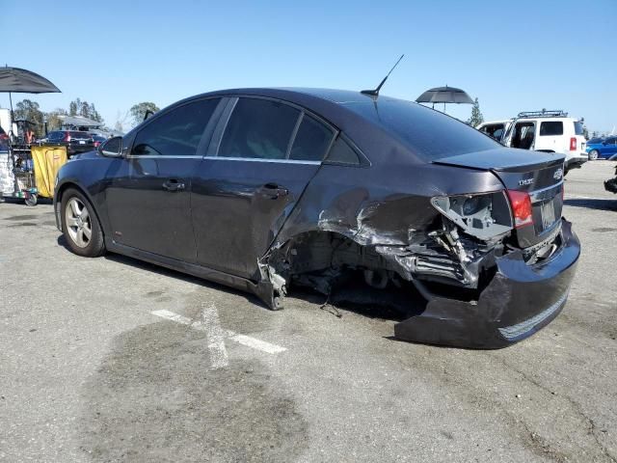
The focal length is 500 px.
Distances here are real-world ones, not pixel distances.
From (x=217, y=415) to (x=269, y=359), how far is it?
65cm

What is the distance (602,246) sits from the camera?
632cm

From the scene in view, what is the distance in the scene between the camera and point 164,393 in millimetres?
2773

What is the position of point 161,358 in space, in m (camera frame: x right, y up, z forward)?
(-0.93, -0.80, 3.18)

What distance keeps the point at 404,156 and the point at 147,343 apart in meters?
2.09

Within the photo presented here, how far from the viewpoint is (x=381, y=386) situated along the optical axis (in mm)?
2832

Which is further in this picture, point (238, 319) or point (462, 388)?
point (238, 319)

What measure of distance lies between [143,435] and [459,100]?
66.1 ft

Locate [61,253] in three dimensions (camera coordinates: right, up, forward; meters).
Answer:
(-2.86, -0.25, 5.82)

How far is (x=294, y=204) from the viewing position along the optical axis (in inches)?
138

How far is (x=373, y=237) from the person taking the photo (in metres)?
3.20

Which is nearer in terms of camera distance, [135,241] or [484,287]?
[484,287]

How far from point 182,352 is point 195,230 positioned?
3.90 feet

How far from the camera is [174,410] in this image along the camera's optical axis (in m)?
2.61

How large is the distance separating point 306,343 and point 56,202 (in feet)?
12.6

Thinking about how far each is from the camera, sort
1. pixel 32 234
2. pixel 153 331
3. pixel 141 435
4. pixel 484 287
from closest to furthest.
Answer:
pixel 141 435 → pixel 484 287 → pixel 153 331 → pixel 32 234

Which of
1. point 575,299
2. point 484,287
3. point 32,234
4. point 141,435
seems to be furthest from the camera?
point 32,234

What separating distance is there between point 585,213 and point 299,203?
760cm

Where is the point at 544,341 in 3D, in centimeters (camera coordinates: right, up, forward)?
(159, -74, 339)

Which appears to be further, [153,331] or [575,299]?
[575,299]

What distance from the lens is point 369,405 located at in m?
2.65

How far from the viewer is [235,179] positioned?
3.83m

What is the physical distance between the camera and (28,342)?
341cm
